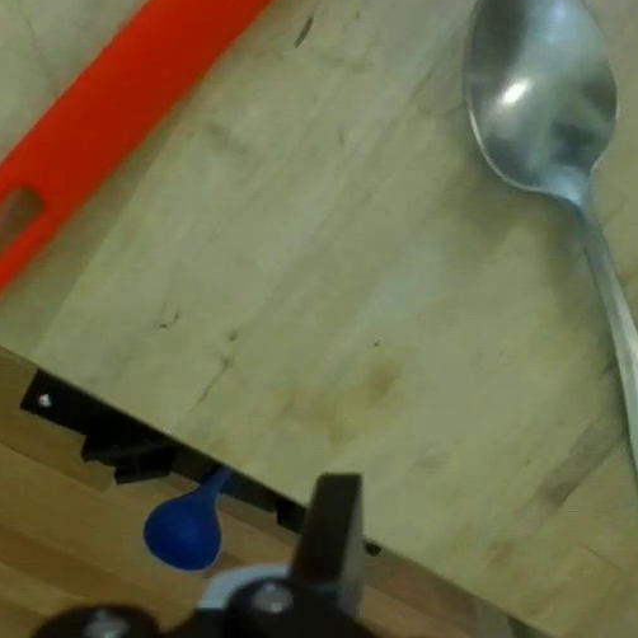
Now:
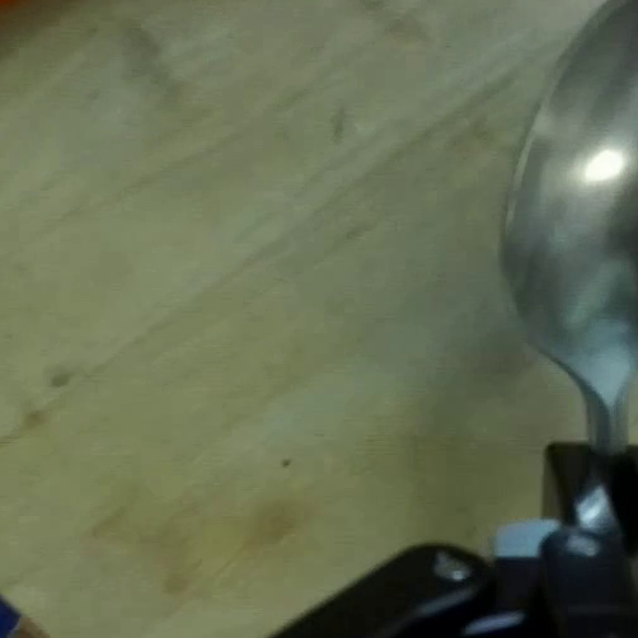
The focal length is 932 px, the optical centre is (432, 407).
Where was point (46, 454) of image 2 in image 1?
[239, 380]
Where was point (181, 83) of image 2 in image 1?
[245, 146]
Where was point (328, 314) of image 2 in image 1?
[371, 248]
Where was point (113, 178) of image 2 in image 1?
[226, 212]
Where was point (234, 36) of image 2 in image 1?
[266, 109]
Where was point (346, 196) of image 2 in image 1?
[358, 176]
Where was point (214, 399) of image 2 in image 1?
[322, 319]
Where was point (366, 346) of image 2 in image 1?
[400, 259]
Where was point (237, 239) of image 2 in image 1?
[305, 222]
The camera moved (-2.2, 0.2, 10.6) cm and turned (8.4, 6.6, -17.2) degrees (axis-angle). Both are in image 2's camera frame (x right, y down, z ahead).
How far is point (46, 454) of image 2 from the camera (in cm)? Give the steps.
In image 1: (239, 380)
Lens distortion: small
With the camera's turn undone = (239, 380) rotated by (-8.4, -6.6, 17.2) degrees = (121, 442)
Disparity in x = 121 - 46 = 75 px
Pixels from centre = 121 - 432 = -311 px
Depth = (focal length × move right - pixels from centre × move ahead) / disparity = (932 × (-2.2) - (-311) × 10.6) / 75 = (-2050.4 - (-3296.6)) / 75 = 1246.2 / 75 = 16.6 cm
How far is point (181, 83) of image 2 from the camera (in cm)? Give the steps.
In image 1: (245, 146)
Lens distortion: small
With the camera's turn undone = (245, 146) rotated by (-8.4, -6.6, 17.2) degrees = (206, 223)
Disparity in y = 223 - 83 = 140 px
Pixels from centre = 223 - 407 = -184 px
Depth = (focal length × move down - pixels from centre × move ahead) / disparity = (932 × 0.2 - (-184) × 10.6) / 140 = (186.4 - (-1950.4)) / 140 = 2136.8 / 140 = 15.3 cm
